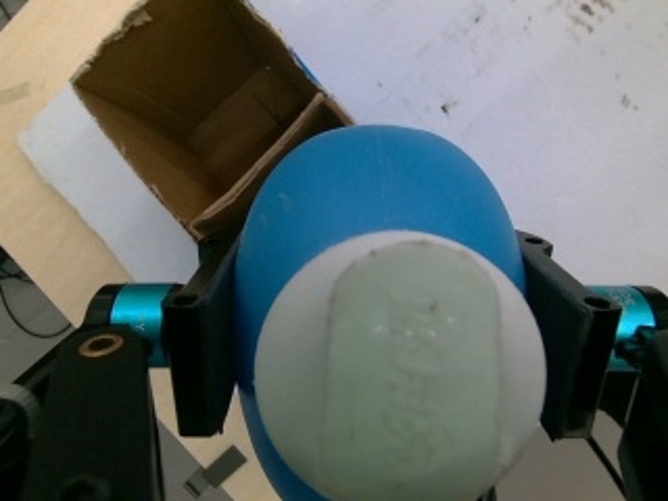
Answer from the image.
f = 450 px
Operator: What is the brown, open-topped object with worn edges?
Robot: It is a cardboard box.
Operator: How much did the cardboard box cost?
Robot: I can't tell the cardboard box's price from the photo.
Operator: Can you tell how far the spot at column 230, row 40 is from the camera in centimeters?
Robot: 31.3
Operator: For the log: distance between the spot at column 195, row 172 and the cap at column 403, row 360 in centimeters?
Robot: 30.3
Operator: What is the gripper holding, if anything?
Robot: It is holding a rounded blue object with a white round top, which looks like a bottle.
Operator: Tell me how far into the scene the spot at column 28, row 80 sits, measured from the camera. Answer in centimeters.
Robot: 41.7
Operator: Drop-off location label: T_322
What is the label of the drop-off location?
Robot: T_322
Operator: The cap at column 403, row 360 is less than 10 centimetres from camera, true? (Y/N)
Robot: Y
